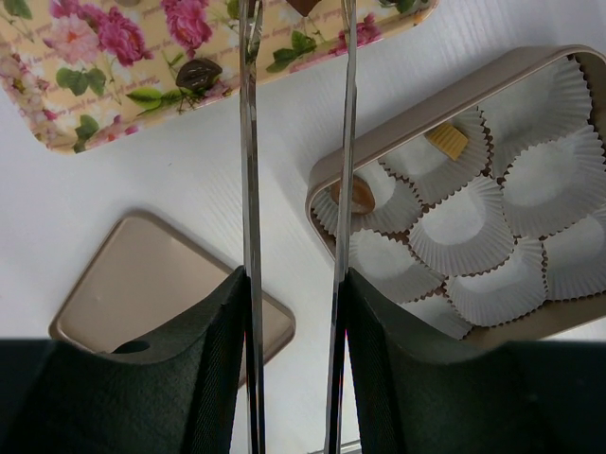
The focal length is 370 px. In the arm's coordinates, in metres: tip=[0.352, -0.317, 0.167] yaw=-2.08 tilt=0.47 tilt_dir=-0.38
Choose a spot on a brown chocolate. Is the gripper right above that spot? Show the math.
Brown chocolate: at (363, 199)
Spot straight below the gripper: (306, 199)
Offset right in the picture: about 0.039 m
Offset up in the picture: about -0.012 m
Picture right, in the arm's axes = (cos(yaw), sin(yaw)) = (cos(-2.08), sin(-2.08)) = (-0.487, -0.873)
Picture up, in the arm's axes = (-sin(yaw), cos(yaw)) = (0.873, -0.487)
Move = offset right * picture right + offset up * picture up = 0.039 * (-0.487, -0.873) + (-0.012) * (0.873, -0.487) = (-0.029, -0.028) m
New position = tip + move = (0.352, -0.317) + (-0.029, -0.028) = (0.323, -0.345) m
Length of the move = sqrt((-0.029)^2 + (-0.028)^2) = 0.040 m
Lined up (within 0.02 m)? 0.040 >= 0.02, so no
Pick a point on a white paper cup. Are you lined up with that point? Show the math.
White paper cup: at (490, 298)
Spot straight below the gripper: (306, 199)
Offset right in the picture: about 0.152 m
Offset up in the picture: about -0.100 m
Picture right, in the arm's axes = (cos(yaw), sin(yaw)) = (cos(-2.08), sin(-2.08)) = (-0.487, -0.873)
Picture up, in the arm's axes = (-sin(yaw), cos(yaw)) = (0.873, -0.487)
Move = offset right * picture right + offset up * picture up = 0.152 * (-0.487, -0.873) + (-0.100) * (0.873, -0.487) = (-0.161, -0.084) m
New position = tip + move = (0.352, -0.317) + (-0.161, -0.084) = (0.191, -0.401) m
Length of the move = sqrt((-0.161)^2 + (-0.084)^2) = 0.182 m
Lined up (within 0.02 m)? 0.182 >= 0.02, so no
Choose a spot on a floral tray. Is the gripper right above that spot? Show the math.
Floral tray: at (89, 68)
Spot straight below the gripper: (306, 199)
Offset right in the picture: about -0.155 m
Offset up in the picture: about 0.077 m
Picture right, in the arm's axes = (cos(yaw), sin(yaw)) = (cos(-2.08), sin(-2.08)) = (-0.487, -0.873)
Picture up, in the arm's axes = (-sin(yaw), cos(yaw)) = (0.873, -0.487)
Move = offset right * picture right + offset up * picture up = -0.155 * (-0.487, -0.873) + 0.077 * (0.873, -0.487) = (0.143, 0.098) m
New position = tip + move = (0.352, -0.317) + (0.143, 0.098) = (0.495, -0.219) m
Length of the move = sqrt(0.143^2 + 0.098^2) = 0.173 m
Lined up (within 0.02 m)? 0.173 >= 0.02, so no
